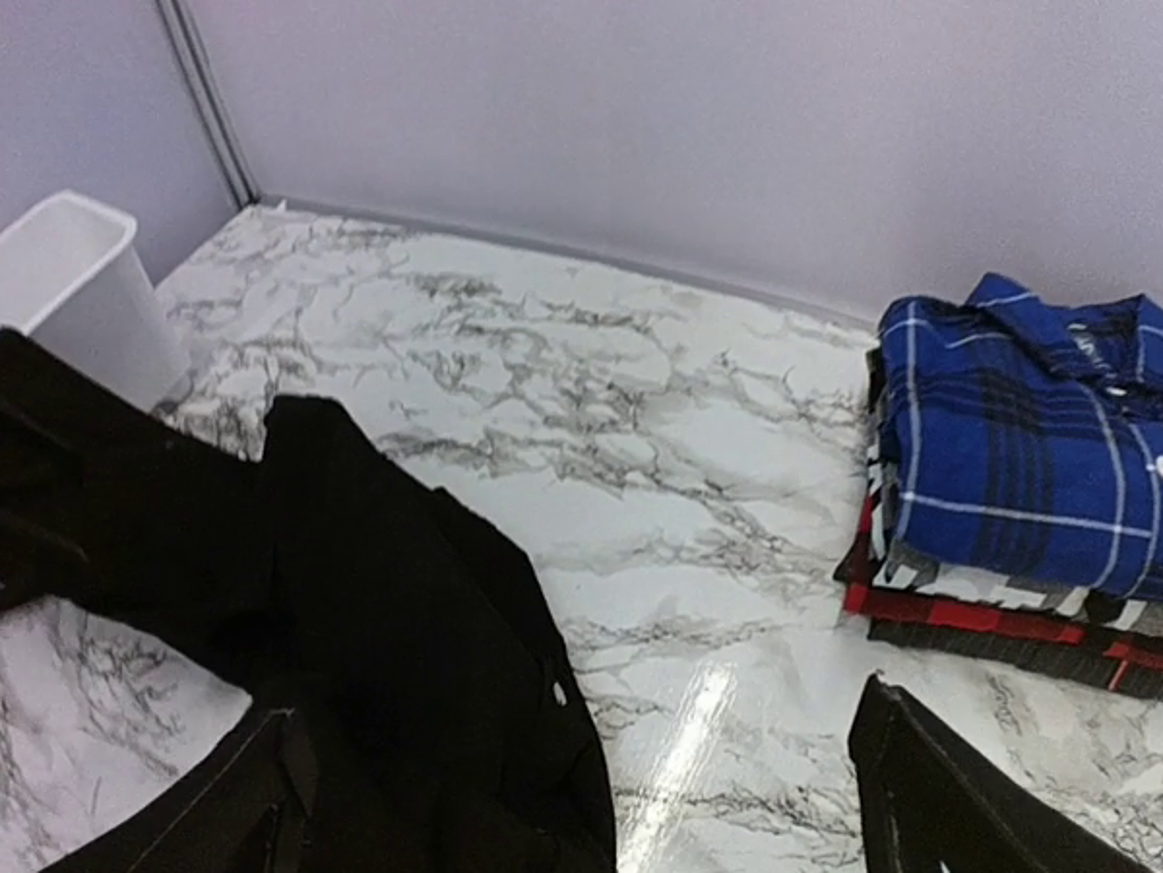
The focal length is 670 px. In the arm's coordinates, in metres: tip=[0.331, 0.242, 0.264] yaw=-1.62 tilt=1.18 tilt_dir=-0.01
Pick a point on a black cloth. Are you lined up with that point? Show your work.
Black cloth: at (311, 563)
Spot straight below the gripper: (618, 852)
Error right in the picture ≈ -0.155 m
Error up in the picture ≈ 0.141 m
Picture right, in the arm's axes = (cos(yaw), sin(yaw)) = (cos(-1.62), sin(-1.62)) = (-0.049, -0.999)
Picture up, in the arm's axes = (-sin(yaw), cos(yaw)) = (0.999, -0.049)
Move = error right * picture right + error up * picture up = -0.155 * (-0.049, -0.999) + 0.141 * (0.999, -0.049) = (0.148, 0.148) m
New position = tip + move = (0.331, 0.242) + (0.148, 0.148) = (0.479, 0.390) m
Length of the move = sqrt(0.148^2 + 0.148^2) = 0.209 m
Lined up (within 0.02 m)? 0.209 >= 0.02, so no
